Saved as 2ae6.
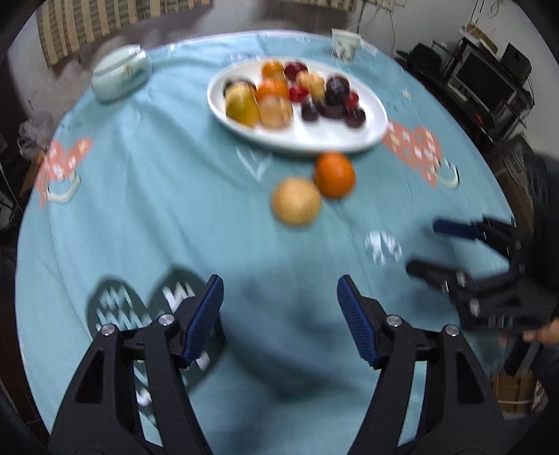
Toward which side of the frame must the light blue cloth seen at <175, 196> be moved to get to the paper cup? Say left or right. right
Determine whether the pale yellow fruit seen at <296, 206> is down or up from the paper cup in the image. down
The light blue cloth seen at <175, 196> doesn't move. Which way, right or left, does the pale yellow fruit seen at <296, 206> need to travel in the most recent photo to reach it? left
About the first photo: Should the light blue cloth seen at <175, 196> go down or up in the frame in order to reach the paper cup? up
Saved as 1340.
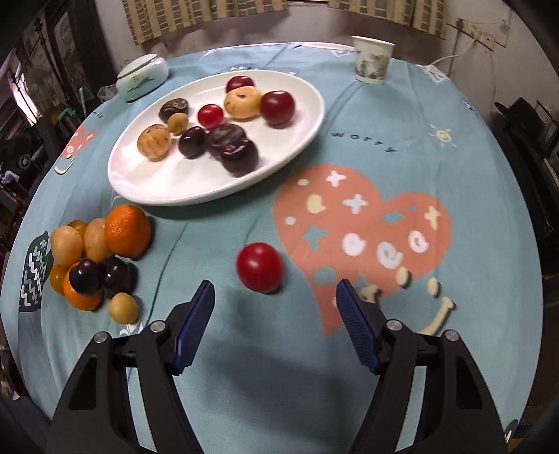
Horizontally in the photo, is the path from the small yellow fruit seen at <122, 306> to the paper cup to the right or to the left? right
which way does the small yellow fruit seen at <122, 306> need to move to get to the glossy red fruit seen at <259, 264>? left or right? right
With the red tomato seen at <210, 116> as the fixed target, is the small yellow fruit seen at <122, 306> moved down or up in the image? up
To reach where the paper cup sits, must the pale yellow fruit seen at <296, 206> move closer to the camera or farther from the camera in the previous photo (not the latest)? farther
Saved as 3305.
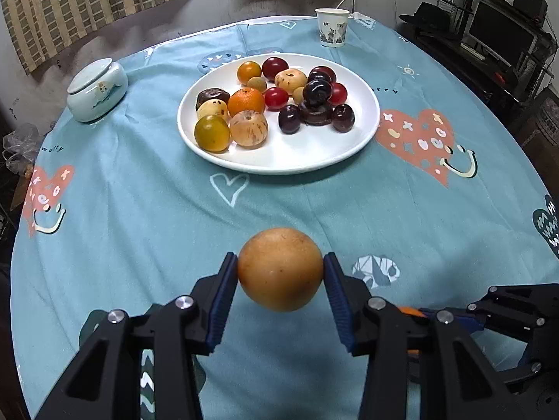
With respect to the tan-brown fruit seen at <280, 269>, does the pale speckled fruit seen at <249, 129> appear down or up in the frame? up
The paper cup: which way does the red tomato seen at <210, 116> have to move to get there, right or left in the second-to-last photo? right
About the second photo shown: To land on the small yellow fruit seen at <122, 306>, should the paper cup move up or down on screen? down
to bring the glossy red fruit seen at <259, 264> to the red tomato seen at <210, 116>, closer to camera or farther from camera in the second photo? farther
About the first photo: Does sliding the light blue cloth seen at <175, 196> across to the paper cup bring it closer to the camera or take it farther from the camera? farther
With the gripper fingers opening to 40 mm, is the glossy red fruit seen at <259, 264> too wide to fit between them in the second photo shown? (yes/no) No.
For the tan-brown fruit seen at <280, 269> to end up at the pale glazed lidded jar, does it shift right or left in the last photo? left
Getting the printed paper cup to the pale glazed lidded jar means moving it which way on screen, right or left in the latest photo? left
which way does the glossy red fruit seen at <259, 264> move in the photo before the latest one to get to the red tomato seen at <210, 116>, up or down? up
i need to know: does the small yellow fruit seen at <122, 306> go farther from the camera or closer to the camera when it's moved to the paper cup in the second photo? farther
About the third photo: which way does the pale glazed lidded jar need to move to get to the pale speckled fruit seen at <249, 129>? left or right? right
